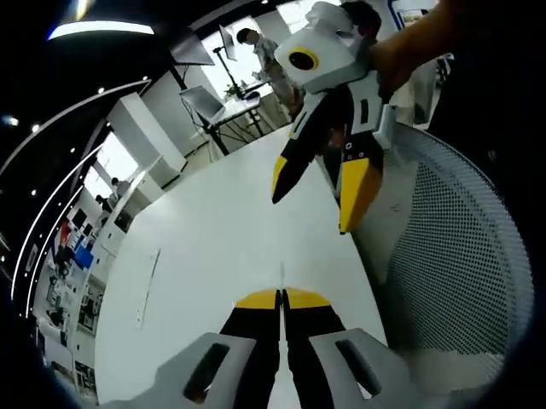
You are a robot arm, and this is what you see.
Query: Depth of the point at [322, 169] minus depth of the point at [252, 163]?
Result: -0.191 m
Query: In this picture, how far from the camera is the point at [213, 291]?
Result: 0.323 m
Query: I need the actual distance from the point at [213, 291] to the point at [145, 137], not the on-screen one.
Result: 4.463 m
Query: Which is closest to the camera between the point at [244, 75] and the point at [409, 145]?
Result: the point at [409, 145]
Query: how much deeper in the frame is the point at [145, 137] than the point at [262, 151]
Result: 2.503 m
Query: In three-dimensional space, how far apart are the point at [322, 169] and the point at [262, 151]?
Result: 0.301 m
